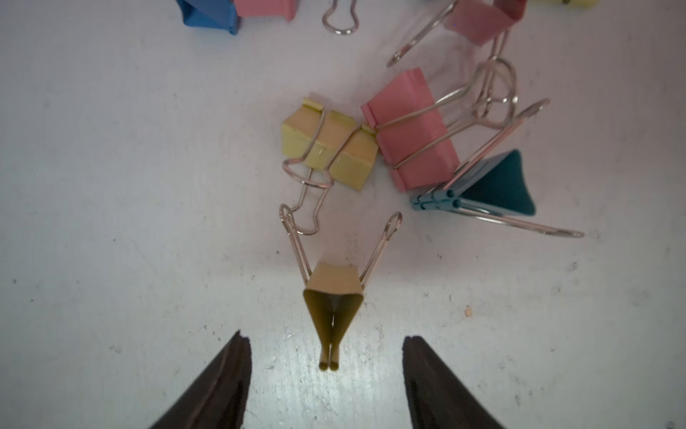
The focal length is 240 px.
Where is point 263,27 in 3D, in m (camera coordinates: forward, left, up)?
(0.147, 0.042, 0.107)

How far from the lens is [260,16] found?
0.146 metres

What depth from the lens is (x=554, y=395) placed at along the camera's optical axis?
0.142 meters

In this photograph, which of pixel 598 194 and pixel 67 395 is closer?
pixel 598 194

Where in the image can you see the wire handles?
[296,245]

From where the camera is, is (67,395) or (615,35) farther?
(67,395)

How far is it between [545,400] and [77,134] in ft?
1.084

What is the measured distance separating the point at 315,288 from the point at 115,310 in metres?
0.147

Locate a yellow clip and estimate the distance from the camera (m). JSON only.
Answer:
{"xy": [333, 309], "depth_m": 0.106}

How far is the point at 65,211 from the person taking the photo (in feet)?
0.518

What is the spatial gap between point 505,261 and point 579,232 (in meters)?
0.044

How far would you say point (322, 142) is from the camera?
125 millimetres

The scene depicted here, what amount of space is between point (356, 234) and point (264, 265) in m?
0.060

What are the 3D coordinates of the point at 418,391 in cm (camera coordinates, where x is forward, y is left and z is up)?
(8.3, -3.0, -5.7)

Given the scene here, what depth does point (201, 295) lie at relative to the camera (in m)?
0.154

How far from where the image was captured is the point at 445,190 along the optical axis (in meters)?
0.099

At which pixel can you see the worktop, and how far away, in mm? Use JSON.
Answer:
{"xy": [112, 148], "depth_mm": 155}

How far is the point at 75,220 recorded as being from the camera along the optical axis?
158mm

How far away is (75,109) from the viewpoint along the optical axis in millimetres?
156
